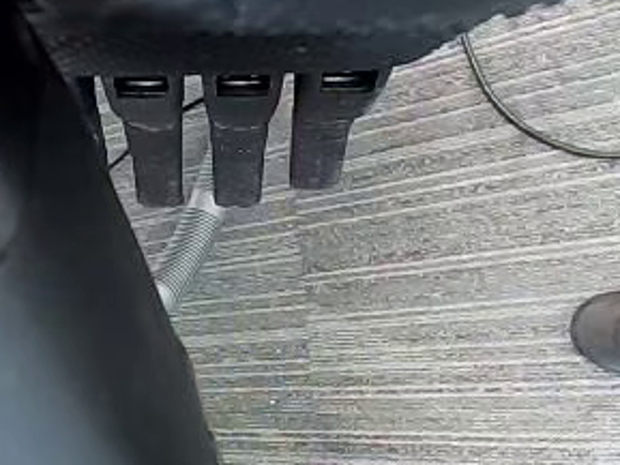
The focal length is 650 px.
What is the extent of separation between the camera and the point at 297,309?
0.698 metres

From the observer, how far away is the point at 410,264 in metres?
0.657

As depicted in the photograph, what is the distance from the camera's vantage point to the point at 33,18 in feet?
0.207

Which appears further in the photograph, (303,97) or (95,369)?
(303,97)

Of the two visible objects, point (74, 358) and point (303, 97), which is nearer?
point (74, 358)

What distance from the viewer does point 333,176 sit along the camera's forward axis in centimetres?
17.3

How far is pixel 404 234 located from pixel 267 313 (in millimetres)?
170

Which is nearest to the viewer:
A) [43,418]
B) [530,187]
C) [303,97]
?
[43,418]

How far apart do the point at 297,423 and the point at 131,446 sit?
65.4 centimetres

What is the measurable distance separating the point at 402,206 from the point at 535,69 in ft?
0.547

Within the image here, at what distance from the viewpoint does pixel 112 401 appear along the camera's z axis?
0.057m

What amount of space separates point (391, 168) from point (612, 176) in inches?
7.32

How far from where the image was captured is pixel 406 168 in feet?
2.187

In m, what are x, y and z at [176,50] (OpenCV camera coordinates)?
(-0.019, -0.026, 0.090)

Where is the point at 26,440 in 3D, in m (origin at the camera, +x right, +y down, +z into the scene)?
(-0.024, 0.018, 0.052)

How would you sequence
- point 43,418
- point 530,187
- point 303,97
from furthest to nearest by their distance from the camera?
point 530,187 > point 303,97 > point 43,418

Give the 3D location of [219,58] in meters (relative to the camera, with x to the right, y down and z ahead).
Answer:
(-0.014, -0.026, 0.098)

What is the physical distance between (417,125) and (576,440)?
0.316 m

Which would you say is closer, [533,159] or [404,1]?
[404,1]

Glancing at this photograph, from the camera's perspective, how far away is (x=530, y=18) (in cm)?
63.7

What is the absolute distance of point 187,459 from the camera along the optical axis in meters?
0.069

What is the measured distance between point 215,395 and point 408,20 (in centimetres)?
70.2

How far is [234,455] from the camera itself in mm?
710
